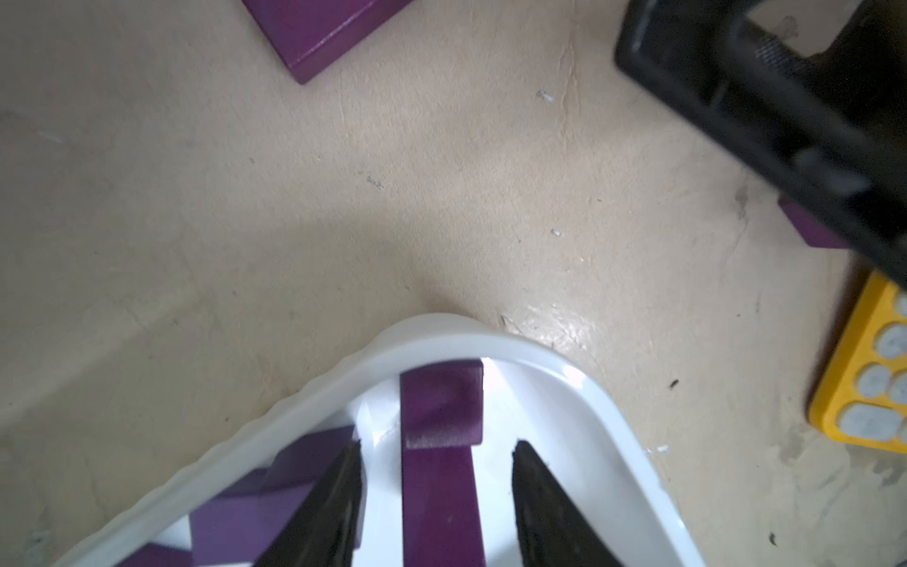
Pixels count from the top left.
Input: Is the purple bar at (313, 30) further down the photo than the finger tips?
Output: No.
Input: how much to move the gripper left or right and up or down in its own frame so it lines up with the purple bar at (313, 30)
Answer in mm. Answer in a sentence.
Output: Go 41 mm left and 108 mm up.
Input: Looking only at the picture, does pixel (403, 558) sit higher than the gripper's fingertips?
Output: No.
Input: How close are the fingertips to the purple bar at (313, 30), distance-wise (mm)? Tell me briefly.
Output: Looks like 132 mm.
